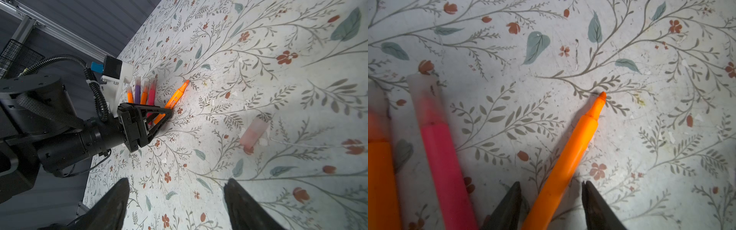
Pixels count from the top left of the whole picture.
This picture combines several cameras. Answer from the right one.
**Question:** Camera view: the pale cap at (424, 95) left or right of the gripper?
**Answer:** To line up with the pale cap at (424, 95), the gripper must shift left.

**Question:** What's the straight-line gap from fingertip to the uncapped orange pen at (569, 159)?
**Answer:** The uncapped orange pen at (569, 159) is located 1.0 in from the end effector's fingertips.

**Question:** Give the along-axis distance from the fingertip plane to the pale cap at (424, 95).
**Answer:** The forward offset of the pale cap at (424, 95) from the gripper's fingertips along the approach axis is 1.1 in.

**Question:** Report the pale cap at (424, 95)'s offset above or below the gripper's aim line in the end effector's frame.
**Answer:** Viewed through the wrist-mounted camera, the pale cap at (424, 95) is displaced vertically from the gripper's boresight by 2.3 in up.

